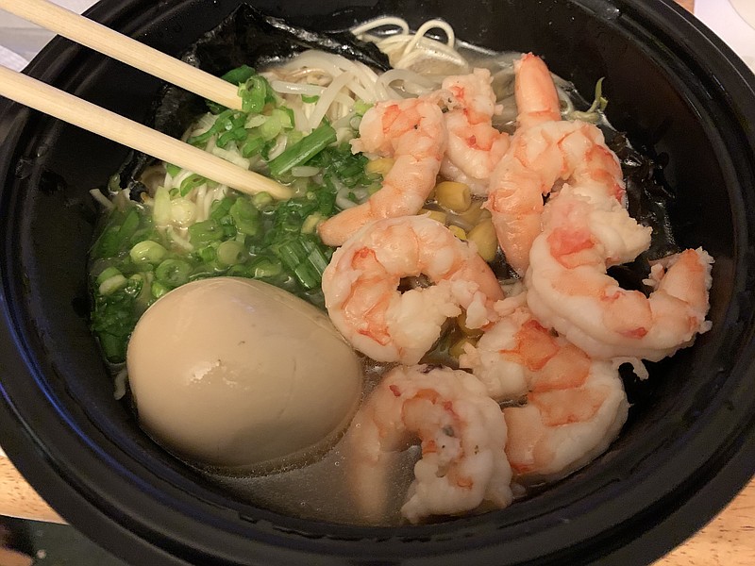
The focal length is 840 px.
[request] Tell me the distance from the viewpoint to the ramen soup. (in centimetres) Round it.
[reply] Its depth is about 20 cm.
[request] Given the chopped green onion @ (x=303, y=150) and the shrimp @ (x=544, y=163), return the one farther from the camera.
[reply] The chopped green onion, by depth.
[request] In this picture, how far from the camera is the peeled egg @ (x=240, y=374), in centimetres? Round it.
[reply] About 19 cm from the camera.
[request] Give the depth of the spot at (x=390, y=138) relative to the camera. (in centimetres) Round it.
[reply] Its depth is about 22 cm.
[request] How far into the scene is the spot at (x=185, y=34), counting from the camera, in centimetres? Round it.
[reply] That's 24 cm.
